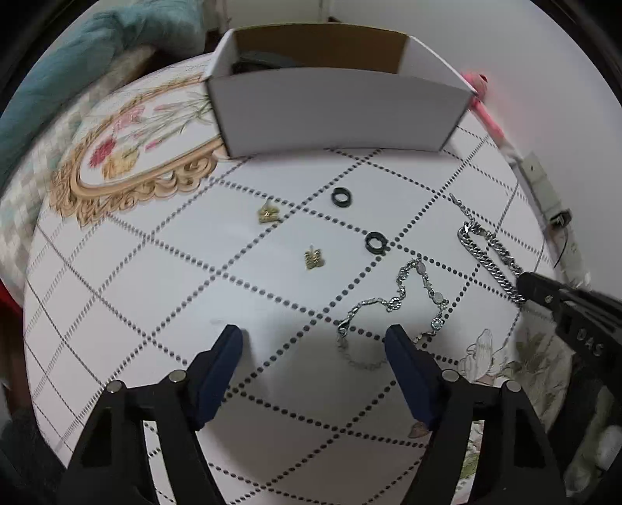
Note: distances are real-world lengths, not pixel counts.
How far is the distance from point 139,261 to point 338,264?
132mm

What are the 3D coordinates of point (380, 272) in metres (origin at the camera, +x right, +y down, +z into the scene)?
(0.040, 0.005, 0.137)

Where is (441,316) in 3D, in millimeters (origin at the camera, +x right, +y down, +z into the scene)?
(79, 32, 130)

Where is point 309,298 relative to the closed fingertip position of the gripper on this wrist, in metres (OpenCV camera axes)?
(-0.002, -0.016, 0.000)

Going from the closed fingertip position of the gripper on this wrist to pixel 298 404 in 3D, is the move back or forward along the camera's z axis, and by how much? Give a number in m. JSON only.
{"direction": "back", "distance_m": 0.018}

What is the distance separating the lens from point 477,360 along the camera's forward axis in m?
0.12

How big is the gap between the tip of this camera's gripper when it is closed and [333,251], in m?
0.04

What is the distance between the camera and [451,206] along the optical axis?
0.510ft

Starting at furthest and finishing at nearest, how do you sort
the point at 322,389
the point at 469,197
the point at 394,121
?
the point at 469,197
the point at 394,121
the point at 322,389

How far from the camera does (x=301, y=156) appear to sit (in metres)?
0.16

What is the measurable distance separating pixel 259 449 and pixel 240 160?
19.0 centimetres

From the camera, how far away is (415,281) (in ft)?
0.45

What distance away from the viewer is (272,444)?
0.341 ft

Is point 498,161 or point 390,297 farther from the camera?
point 498,161

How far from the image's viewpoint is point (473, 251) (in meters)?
0.14

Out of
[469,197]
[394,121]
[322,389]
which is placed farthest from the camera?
[469,197]

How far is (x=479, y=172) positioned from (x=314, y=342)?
20.5 centimetres

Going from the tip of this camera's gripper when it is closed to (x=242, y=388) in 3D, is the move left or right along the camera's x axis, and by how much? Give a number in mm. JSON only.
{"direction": "left", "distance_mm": 38}

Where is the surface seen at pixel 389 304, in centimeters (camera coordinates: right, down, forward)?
(4.4, 2.3, 13.1)

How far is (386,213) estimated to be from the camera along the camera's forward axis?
150 mm

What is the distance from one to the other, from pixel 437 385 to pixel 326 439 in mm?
75

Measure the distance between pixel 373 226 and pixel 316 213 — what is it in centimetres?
3.7

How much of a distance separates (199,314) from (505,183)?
28.4 cm

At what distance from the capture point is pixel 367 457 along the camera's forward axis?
103 mm

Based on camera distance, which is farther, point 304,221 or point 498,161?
point 498,161

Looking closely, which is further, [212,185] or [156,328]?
[212,185]

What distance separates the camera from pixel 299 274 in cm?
13.4
